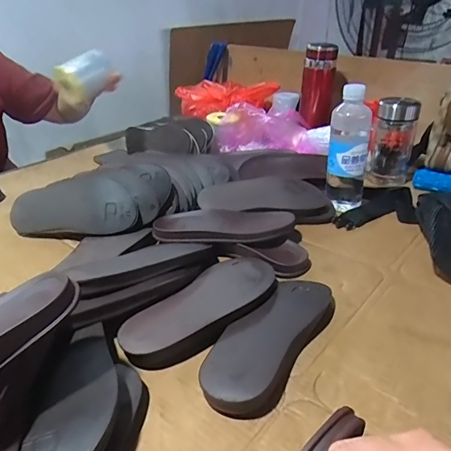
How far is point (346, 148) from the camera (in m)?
0.640
